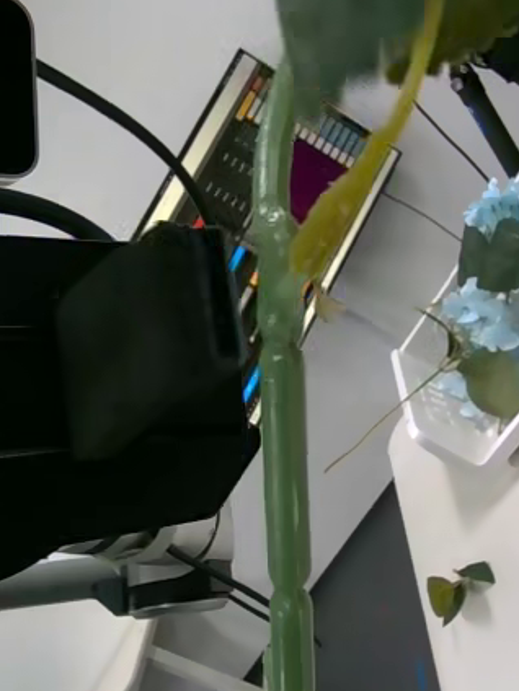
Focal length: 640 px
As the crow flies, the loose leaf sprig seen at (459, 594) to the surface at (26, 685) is 3.47 m.
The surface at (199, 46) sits 2.18 m from the camera.
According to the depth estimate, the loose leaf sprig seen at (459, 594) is 0.69 m from the camera.
